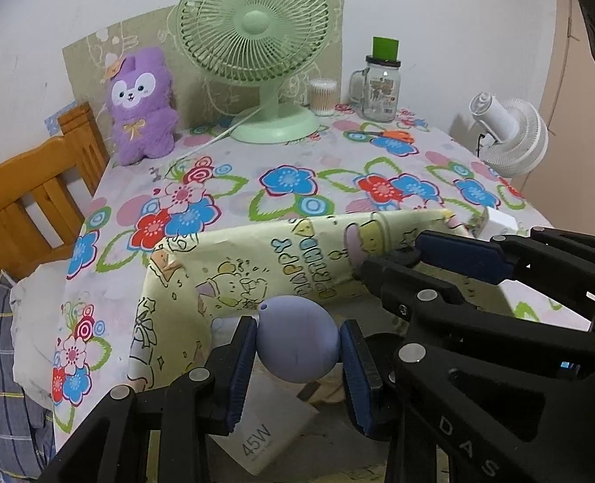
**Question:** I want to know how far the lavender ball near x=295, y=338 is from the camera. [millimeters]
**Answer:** approx. 110 millimeters

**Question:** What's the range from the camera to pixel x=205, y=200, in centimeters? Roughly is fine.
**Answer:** approx. 33 centimeters

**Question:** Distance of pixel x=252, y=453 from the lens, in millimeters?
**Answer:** approx. 116 millimeters

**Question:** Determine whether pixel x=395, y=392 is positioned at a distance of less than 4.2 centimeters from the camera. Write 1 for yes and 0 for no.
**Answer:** 0

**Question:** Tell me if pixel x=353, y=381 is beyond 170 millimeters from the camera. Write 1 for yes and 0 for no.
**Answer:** 0

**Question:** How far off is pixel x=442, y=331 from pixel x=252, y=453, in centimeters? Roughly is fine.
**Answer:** approx. 13 centimeters

